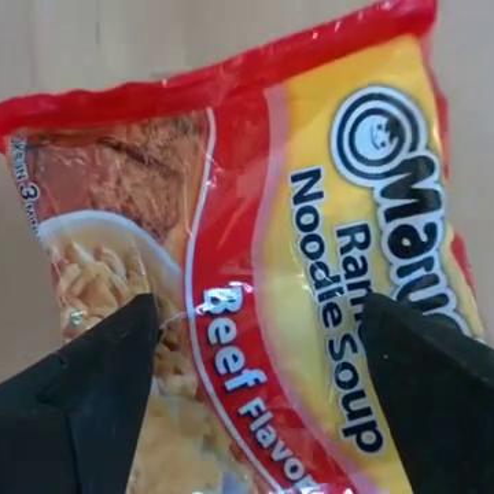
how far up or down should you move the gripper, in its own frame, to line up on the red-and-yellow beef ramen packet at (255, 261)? It's 17 millimetres up.
